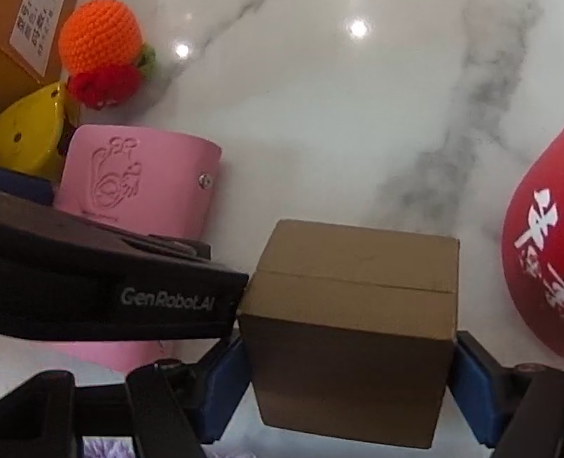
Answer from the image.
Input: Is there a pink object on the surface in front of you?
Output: Yes, there is a pink object on the surface.
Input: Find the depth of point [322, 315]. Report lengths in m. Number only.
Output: 0.112
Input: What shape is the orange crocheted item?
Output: Round, like a ball
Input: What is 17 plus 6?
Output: 23
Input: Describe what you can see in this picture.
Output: A small brown cardboard box is between my gripper's fingers above a pale marbled surface, with a pink object, a yellow object, an orange crocheted item and a red object with white markings around it.
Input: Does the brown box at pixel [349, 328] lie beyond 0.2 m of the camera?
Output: no
